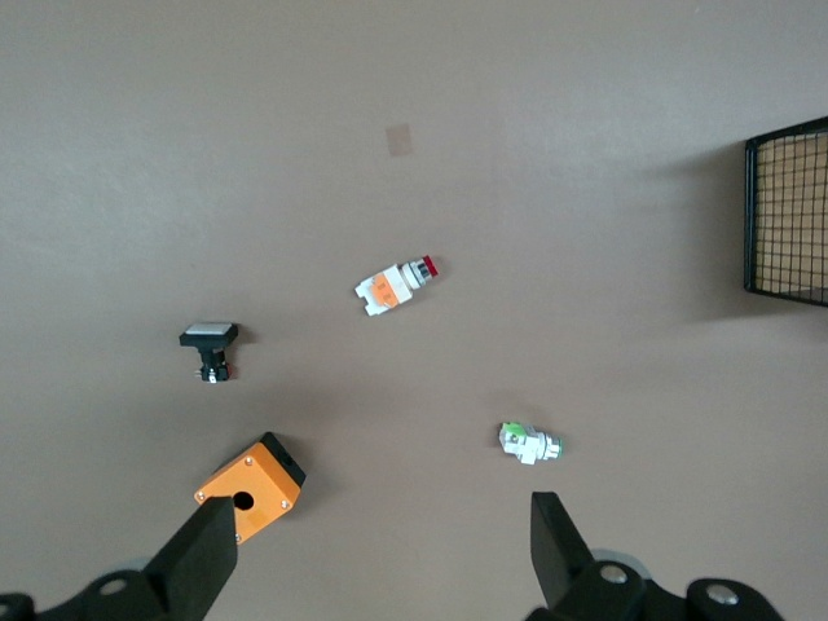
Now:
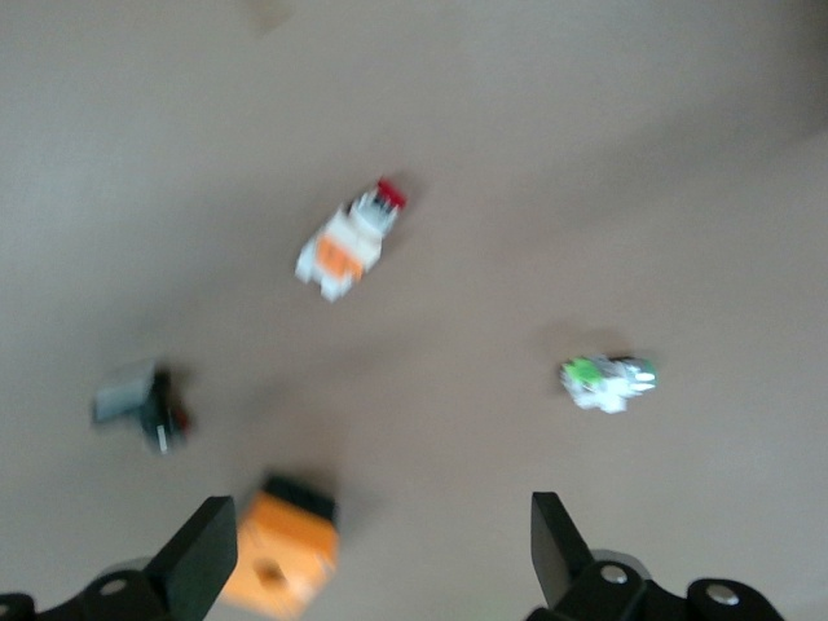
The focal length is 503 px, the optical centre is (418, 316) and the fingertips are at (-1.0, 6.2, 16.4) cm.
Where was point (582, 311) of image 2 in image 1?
[526, 388]
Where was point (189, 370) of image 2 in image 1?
[251, 337]
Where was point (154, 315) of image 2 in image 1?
[249, 291]
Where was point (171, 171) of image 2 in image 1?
[306, 208]
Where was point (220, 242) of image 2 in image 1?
[315, 258]
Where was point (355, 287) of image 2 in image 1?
[387, 313]
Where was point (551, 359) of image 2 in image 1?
[496, 415]
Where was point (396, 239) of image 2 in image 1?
[422, 295]
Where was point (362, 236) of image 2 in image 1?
[404, 283]
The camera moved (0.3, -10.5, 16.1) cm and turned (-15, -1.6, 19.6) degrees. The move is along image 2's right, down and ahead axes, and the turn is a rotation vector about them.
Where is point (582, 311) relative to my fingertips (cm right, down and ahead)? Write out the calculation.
Same point in image 1: (526, 388)
Lens distortion: small
Without the rotation = (526, 388) rotated by (15, 1.6, -19.6) degrees = (537, 215)
Parallax in y = 215 - 311 = -96 px
Pixels from centre = 215 - 316 = -101 px
Depth = (focal length × move down - pixels from centre × move ahead) / parallax = (503 × (-10.5) - (-101) × 16.1) / (-96) = (-5281.5 - (-1626.1)) / (-96) = -3655.4 / (-96) = 38.1 cm
Right of the camera = (x - centre x) × depth / focal length = (582 - 418) × 38.1 / 503 = 12.4 cm
Down from the camera = (y - centre y) × depth / focal length = (311 - 316) × 38.1 / 503 = -0.4 cm
From the fingertips = (right, down, depth) - fingertips = (12.4, -0.4, 38.1) - (-1.0, 6.2, 16.4) = (13.4, -6.6, 21.7) cm
Would the fingertips close on that exact spot? no
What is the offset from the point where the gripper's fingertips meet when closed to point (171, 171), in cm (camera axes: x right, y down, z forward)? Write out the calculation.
Same point in image 1: (306, 208)
Lens distortion: small
Without the rotation = (306, 208) rotated by (15, 1.6, -19.6) degrees = (256, 110)
Parallax in x = 256 - 171 = 85 px
Pixels from centre = 256 - 418 = -162 px
Depth = (focal length × move right - pixels from centre × move ahead) / parallax = (503 × 0.3 - (-162) × 16.1) / 85 = (150.9 - (-2608.2)) / 85 = 2759.1 / 85 = 32.5 cm
Right of the camera = (x - centre x) × depth / focal length = (171 - 418) × 32.5 / 503 = -16.0 cm
Down from the camera = (y - centre y) × depth / focal length = (171 - 316) × 32.5 / 503 = -9.4 cm
From the fingertips = (right, down, depth) - fingertips = (-16.0, -9.4, 32.5) - (-1.0, 6.2, 16.4) = (-15.0, -15.6, 16.1) cm
Would the fingertips close on that exact spot? no
